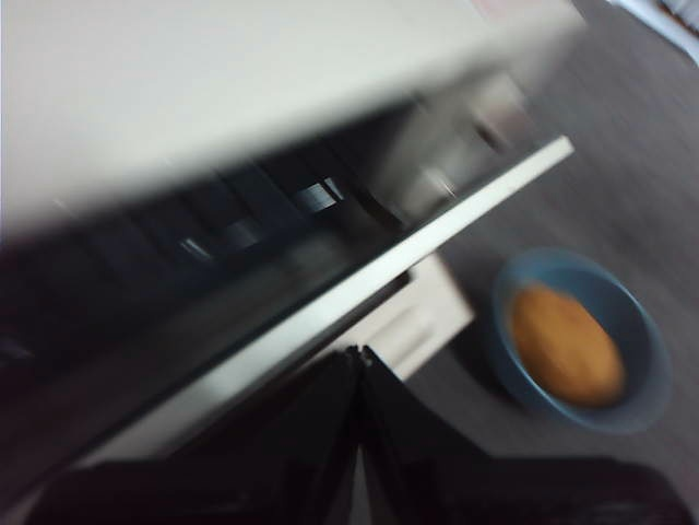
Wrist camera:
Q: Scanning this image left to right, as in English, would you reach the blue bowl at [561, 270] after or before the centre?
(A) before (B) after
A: B
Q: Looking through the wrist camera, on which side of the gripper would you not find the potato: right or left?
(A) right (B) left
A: B
